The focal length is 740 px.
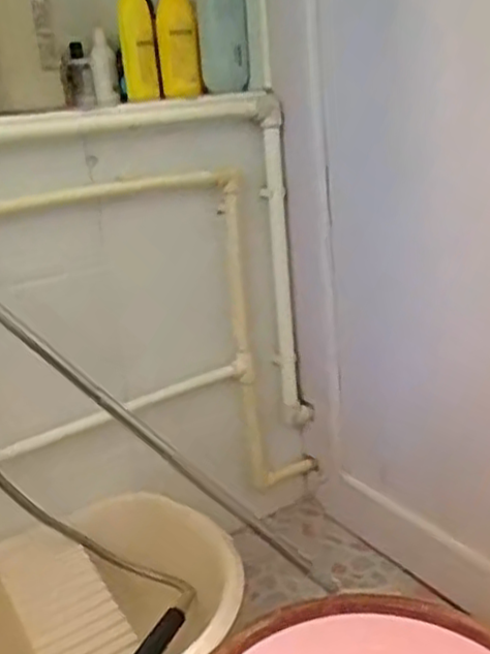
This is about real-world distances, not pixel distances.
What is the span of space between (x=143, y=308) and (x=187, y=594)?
0.43m

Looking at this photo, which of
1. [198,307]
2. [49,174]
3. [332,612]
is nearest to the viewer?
[332,612]

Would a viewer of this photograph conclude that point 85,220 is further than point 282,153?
No

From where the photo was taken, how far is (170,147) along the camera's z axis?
1013mm

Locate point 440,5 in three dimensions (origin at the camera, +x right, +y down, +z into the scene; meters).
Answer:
(0.180, -0.295, 0.687)

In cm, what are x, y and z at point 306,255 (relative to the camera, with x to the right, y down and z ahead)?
(9.9, -11.4, 118.8)

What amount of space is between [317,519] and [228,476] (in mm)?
197

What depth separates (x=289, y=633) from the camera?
85.6 centimetres

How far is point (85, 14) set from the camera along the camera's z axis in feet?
3.60

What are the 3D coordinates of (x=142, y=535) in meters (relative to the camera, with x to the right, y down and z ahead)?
(-0.154, 0.312, 1.091)

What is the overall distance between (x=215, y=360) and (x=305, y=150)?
353 millimetres

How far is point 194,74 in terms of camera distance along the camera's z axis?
1.14m

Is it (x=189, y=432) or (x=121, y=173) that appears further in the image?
(x=189, y=432)

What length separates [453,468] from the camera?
1.36m

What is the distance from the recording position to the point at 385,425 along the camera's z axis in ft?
4.50

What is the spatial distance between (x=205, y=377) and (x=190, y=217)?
26.4 centimetres

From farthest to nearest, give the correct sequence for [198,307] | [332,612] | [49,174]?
[198,307]
[49,174]
[332,612]

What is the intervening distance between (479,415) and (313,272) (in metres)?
0.41

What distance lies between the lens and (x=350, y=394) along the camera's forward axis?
1310mm

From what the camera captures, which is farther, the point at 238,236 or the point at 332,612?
the point at 238,236

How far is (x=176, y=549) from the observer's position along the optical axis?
1.08 metres

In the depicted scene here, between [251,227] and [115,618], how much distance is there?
1.996 ft

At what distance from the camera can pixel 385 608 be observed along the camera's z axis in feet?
2.90
